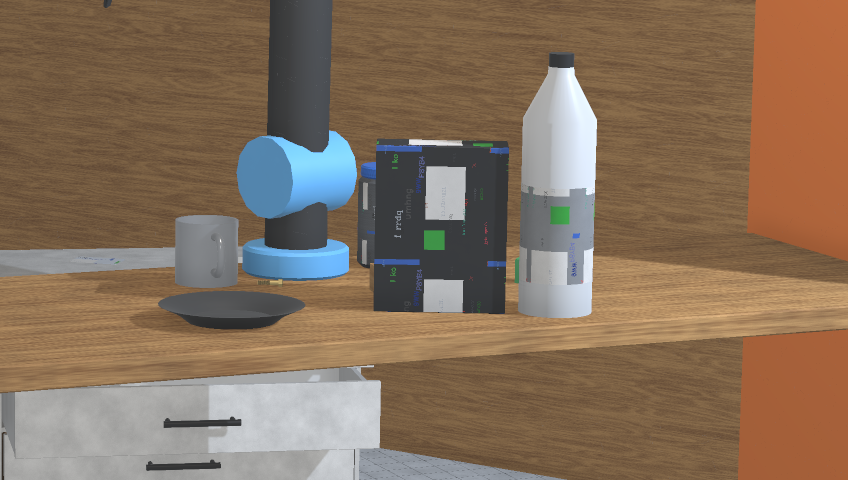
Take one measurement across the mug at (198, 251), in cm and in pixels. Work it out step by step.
Actual size ≈ 7.7 cm
Edges: (175, 251), (237, 251)
Size in pixels = 237 − 175 = 62 px
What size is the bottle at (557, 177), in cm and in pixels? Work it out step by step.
Actual size ≈ 31.4 cm
Edges: (554, 317), (561, 52)
Size in pixels = √((561 − 554)² + (317 − 52)²) = 265 px
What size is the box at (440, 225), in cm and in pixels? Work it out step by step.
Actual size ≈ 20.6 cm
Edges: (439, 312), (442, 140)
Size in pixels = √((442 − 439)² + (312 − 140)²) = 172 px
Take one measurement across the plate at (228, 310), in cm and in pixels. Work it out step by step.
Actual size ≈ 15.2 cm
Edges: (167, 310), (298, 310)
Size in pixels = 298 − 167 = 131 px
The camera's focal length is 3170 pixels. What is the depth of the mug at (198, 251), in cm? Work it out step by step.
Depth = focal length × actual size ÷ size in pixels = 3170 × 7.7 ÷ 62 = 393.7 cm
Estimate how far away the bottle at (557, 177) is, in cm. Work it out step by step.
Depth = focal length × actual size ÷ size in pixels = 3170 × 31.4 ÷ 265 = 375.6 cm
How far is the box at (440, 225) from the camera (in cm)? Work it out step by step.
Depth = focal length × actual size ÷ size in pixels = 3170 × 20.6 ÷ 172 = 379.7 cm
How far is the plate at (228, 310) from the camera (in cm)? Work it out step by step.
Depth = focal length × actual size ÷ size in pixels = 3170 × 15.2 ÷ 131 = 367.8 cm
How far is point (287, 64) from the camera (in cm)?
395.0
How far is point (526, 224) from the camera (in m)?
3.76
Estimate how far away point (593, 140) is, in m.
3.75
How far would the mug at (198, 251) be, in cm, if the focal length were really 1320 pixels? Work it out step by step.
Depth = focal length × actual size ÷ size in pixels = 1320 × 7.7 ÷ 62 = 163.9 cm
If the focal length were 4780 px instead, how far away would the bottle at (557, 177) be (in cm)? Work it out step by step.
Depth = focal length × actual size ÷ size in pixels = 4780 × 31.4 ÷ 265 = 566.4 cm
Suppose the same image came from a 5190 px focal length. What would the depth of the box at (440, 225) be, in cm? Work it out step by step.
Depth = focal length × actual size ÷ size in pixels = 5190 × 20.6 ÷ 172 = 621.6 cm
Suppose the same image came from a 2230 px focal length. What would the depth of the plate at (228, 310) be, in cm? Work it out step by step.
Depth = focal length × actual size ÷ size in pixels = 2230 × 15.2 ÷ 131 = 258.7 cm
